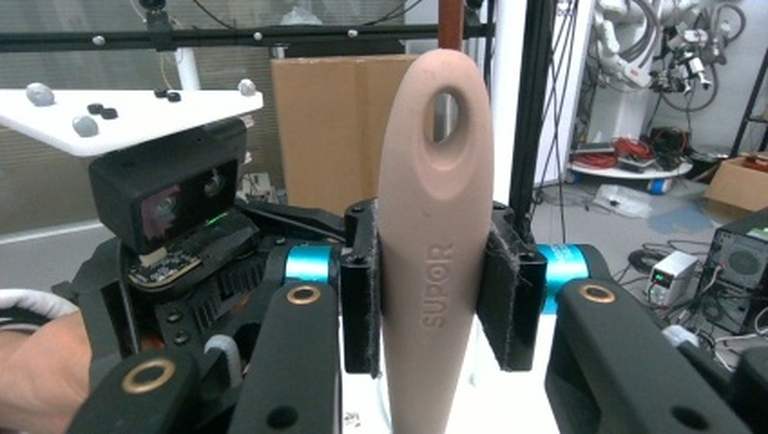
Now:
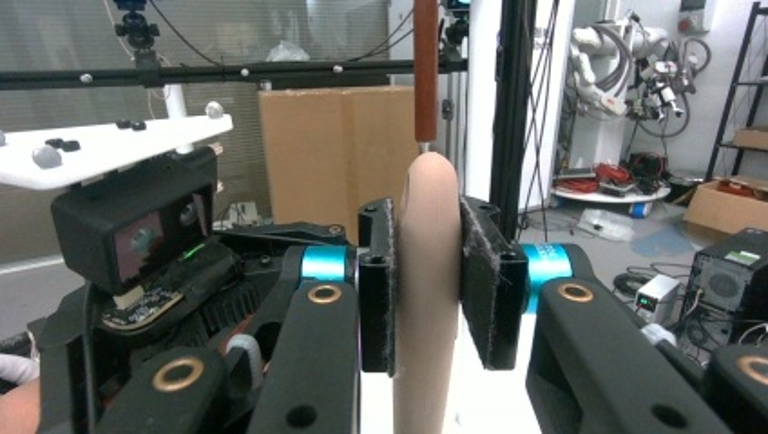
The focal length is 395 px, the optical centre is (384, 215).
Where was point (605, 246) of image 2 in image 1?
[621, 223]
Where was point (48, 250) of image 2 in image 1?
[67, 218]
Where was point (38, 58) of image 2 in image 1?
[51, 25]
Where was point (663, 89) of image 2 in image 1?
[691, 60]
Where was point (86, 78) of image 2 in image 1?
[98, 40]
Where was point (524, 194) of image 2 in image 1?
[540, 168]
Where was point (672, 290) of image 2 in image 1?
[689, 266]
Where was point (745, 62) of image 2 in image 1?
out of view
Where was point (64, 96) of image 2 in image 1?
[75, 59]
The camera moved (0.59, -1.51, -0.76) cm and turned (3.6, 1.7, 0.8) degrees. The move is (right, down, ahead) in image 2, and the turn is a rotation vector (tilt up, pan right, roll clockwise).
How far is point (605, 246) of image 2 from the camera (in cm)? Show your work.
In image 1: (621, 223)
Lens distortion: small
Corrected for the turn = (621, 223) rotated by (-3.6, -1.7, -0.8) degrees = (606, 244)
Disparity in y = 244 - 246 = -2 px, too small to triangulate
Depth by eye ≈ 219.6 cm
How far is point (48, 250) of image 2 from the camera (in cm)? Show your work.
In image 1: (67, 218)
Lens distortion: small
Corrected for the turn = (67, 218) rotated by (-3.6, -1.7, -0.8) degrees = (47, 248)
Disparity in y = 248 - 250 = -2 px, too small to triangulate
Depth by eye ≈ 216.7 cm
